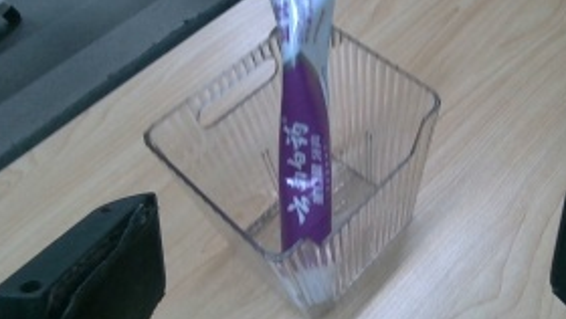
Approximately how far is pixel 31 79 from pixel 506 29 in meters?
1.449

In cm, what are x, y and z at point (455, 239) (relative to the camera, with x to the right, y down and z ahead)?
(10.8, 5.0, 26.6)

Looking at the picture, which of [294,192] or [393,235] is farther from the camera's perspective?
[393,235]

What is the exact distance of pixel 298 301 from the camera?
22.6 cm

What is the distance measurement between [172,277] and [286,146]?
129 mm

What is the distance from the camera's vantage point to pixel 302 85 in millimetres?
208

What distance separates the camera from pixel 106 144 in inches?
14.46

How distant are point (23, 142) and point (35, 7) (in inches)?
27.09

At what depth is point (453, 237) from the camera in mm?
267

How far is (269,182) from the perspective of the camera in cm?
28.6

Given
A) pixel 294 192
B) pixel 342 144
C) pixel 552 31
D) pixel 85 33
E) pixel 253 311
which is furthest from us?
pixel 85 33

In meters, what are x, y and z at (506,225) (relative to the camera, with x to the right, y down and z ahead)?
(0.141, 0.041, 0.265)

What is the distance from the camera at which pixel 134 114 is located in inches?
15.10

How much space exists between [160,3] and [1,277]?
142.8 cm

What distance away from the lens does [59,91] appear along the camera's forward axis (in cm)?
137.1

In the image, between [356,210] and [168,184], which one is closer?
[356,210]

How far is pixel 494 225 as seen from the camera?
10.49 inches

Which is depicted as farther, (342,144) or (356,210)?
(342,144)

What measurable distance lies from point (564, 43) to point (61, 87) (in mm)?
1378

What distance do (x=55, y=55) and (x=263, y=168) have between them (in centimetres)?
145.4

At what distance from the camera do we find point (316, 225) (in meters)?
0.227

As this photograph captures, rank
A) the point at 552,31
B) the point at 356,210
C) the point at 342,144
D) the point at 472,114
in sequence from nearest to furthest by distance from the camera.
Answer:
the point at 356,210
the point at 342,144
the point at 472,114
the point at 552,31

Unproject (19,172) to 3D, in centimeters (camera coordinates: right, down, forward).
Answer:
(-21.3, 1.1, 36.5)
